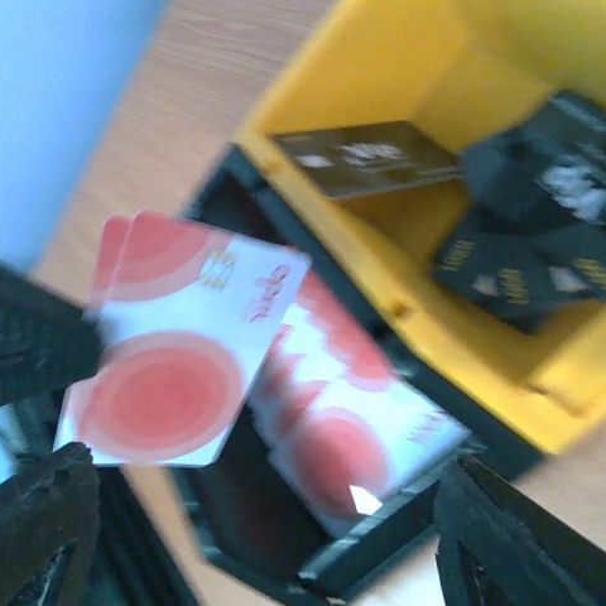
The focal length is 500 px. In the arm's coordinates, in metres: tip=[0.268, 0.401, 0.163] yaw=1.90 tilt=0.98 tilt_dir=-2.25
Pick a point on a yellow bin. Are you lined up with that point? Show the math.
Yellow bin: pixel (462, 68)
Going straight down, the gripper lands at: (488, 457)
Gap right in the picture ≈ 0.011 m (as if seen from straight overhead; perspective puts the point's pixel left of the landing spot)
Gap up in the picture ≈ 0.187 m
Picture right, in the arm's axes = (cos(yaw), sin(yaw)) = (cos(1.90), sin(1.90)) = (-0.323, 0.946)
Picture up, in the arm's axes = (-sin(yaw), cos(yaw)) = (-0.946, -0.323)
Move = gap right × picture right + gap up × picture up = 0.011 × (-0.323, 0.946) + 0.187 × (-0.946, -0.323) = (-0.180, -0.050) m
Goal = tip + move = (0.268, 0.401) + (-0.180, -0.050) = (0.088, 0.351) m
Length of the move = √((-0.180)² + (-0.050)²) = 0.187 m
Lined up (within 0.02 m)? 0.187 ≥ 0.02, so no
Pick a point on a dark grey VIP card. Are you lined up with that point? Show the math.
Dark grey VIP card: pixel (389, 157)
Going straight down, the gripper lands at: (488, 457)
Gap right in the picture ≈ -0.020 m
Gap up in the picture ≈ 0.135 m
Picture right, in the arm's axes = (cos(yaw), sin(yaw)) = (cos(1.90), sin(1.90)) = (-0.323, 0.946)
Picture up, in the arm's axes = (-sin(yaw), cos(yaw)) = (-0.946, -0.323)
Move = gap right × picture right + gap up × picture up = -0.020 × (-0.323, 0.946) + 0.135 × (-0.946, -0.323) = (-0.121, -0.063) m
Goal = tip + move = (0.268, 0.401) + (-0.121, -0.063) = (0.147, 0.338) m
Length of the move = √((-0.121)² + (-0.063)²) = 0.136 m
Lined up (within 0.02 m)? 0.136 ≥ 0.02, so no
